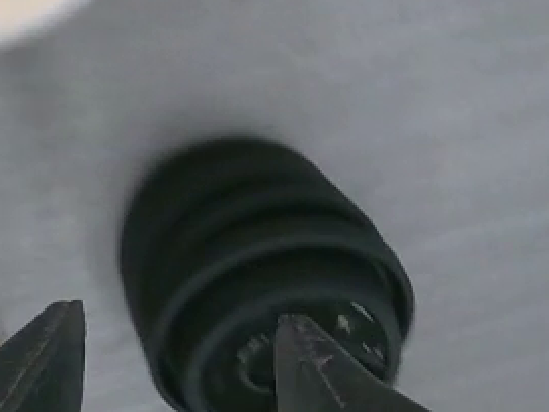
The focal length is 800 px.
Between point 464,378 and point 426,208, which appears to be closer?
point 426,208

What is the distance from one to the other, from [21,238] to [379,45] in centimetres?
14.9

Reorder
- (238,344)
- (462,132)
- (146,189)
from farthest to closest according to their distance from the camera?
1. (462,132)
2. (146,189)
3. (238,344)

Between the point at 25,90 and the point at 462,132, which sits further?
the point at 462,132

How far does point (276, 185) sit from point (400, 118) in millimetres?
77

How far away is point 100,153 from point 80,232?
0.101ft

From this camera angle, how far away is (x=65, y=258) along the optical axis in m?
0.291

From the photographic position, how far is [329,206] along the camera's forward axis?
25.3 centimetres

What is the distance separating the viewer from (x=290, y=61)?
290mm

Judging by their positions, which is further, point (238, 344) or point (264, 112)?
point (264, 112)

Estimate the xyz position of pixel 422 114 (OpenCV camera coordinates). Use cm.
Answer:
(5.5, -3.4, 30.8)

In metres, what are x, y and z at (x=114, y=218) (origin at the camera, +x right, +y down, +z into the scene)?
(-0.060, 0.005, 0.290)

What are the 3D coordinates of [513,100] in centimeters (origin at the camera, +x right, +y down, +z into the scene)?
(9.0, -4.0, 31.6)

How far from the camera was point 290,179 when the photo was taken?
0.260 m

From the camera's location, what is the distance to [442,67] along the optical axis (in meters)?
0.305

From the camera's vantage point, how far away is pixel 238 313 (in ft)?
0.751

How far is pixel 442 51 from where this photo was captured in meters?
0.303

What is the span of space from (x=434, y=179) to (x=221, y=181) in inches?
3.95

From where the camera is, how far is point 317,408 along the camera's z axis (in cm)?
10.1

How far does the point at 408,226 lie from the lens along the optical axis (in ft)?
1.053

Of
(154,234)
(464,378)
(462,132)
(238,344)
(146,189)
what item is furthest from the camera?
(464,378)

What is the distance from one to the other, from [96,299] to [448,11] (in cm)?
16.8

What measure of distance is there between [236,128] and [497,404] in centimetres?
17.6
